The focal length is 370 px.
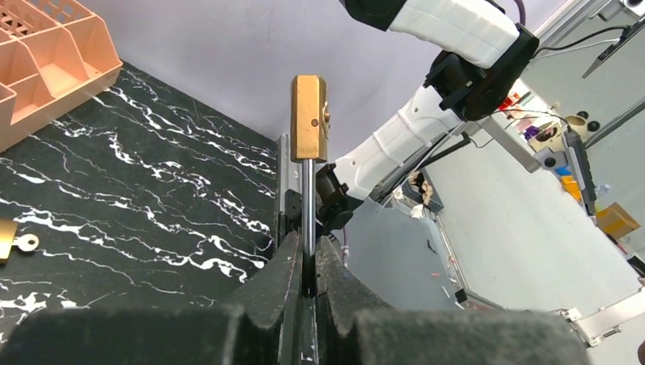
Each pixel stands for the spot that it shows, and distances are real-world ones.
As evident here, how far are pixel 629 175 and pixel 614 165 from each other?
0.365 feet

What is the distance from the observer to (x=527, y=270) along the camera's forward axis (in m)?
2.335

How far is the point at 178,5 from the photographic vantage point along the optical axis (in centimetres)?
66.7

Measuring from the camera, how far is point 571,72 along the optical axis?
9.266 ft

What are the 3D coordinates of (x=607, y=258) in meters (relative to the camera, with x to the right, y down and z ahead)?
(1.566, 0.415, 2.018)

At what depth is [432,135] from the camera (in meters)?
0.524

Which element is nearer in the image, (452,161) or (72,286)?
(72,286)

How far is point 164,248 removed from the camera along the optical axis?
47.9cm

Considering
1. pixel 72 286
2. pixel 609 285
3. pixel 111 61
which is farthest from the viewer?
pixel 609 285

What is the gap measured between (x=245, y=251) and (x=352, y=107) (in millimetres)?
436

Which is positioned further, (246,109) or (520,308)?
(520,308)

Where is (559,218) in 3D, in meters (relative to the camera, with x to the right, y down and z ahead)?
(1.489, 0.225, 2.319)

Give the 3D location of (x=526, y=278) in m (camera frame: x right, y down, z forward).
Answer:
(1.283, 0.605, 2.310)

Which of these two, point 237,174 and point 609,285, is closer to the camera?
point 237,174

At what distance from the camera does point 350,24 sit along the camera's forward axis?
0.721 m

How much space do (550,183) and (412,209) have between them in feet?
6.251

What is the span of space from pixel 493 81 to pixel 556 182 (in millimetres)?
2395

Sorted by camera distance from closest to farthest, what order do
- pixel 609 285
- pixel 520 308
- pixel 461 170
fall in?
pixel 609 285 < pixel 520 308 < pixel 461 170

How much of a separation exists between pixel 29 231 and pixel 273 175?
1.398 feet

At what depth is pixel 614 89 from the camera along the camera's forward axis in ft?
8.209

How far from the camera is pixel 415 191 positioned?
291.6 centimetres

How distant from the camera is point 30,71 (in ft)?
1.488

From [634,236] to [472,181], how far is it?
1.112 metres
